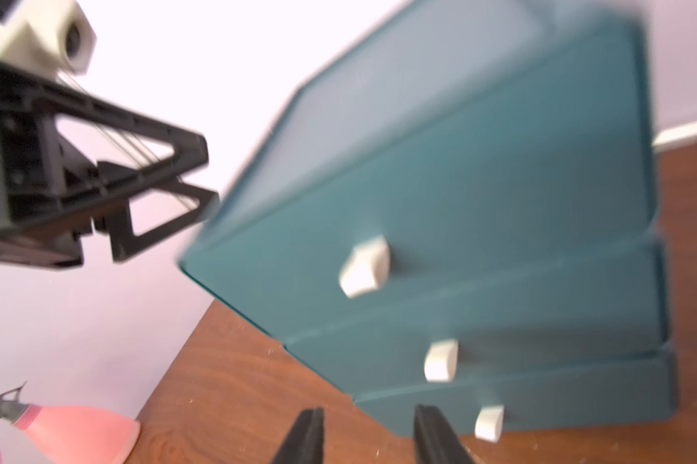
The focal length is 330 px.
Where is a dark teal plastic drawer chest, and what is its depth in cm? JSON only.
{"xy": [464, 141], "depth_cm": 10.1}
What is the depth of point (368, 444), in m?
0.30
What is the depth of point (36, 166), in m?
0.14
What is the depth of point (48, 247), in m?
0.15
